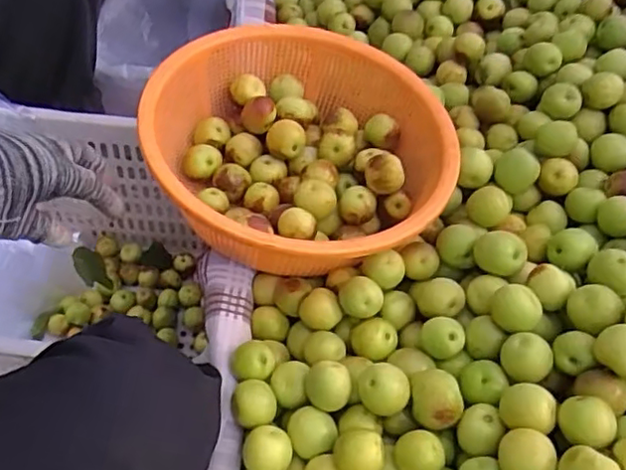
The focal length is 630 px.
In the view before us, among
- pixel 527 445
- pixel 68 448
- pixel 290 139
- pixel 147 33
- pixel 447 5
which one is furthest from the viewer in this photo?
pixel 147 33

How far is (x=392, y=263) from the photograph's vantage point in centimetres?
48.8

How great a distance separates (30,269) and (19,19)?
1.086 feet

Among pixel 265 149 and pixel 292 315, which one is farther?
pixel 265 149

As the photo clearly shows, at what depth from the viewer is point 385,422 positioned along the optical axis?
44.2cm

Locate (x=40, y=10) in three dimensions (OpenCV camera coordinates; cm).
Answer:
(-34.2, -28.2, 76.5)

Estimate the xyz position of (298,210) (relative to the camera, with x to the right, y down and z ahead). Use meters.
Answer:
(-0.012, -0.020, 0.516)

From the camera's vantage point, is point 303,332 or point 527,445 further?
point 303,332

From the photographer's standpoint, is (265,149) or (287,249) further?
(265,149)

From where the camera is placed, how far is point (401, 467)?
40.8 cm

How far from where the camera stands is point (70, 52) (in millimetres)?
800

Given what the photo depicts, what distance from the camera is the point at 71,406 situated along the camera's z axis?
0.360 metres

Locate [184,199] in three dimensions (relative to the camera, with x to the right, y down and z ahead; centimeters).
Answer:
(-9.5, -2.6, 46.0)

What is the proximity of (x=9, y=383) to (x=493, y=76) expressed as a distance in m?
0.511

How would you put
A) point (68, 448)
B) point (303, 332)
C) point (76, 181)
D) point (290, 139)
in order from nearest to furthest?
point (68, 448) < point (76, 181) < point (303, 332) < point (290, 139)

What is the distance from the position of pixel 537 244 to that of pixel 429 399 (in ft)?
0.558

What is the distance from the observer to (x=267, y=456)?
0.422 metres

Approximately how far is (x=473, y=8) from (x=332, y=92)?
7.29 inches

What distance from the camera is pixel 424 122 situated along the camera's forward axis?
60.6cm

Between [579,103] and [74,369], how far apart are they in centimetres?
47.4

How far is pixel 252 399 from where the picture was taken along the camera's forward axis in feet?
1.445

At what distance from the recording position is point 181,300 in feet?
3.018
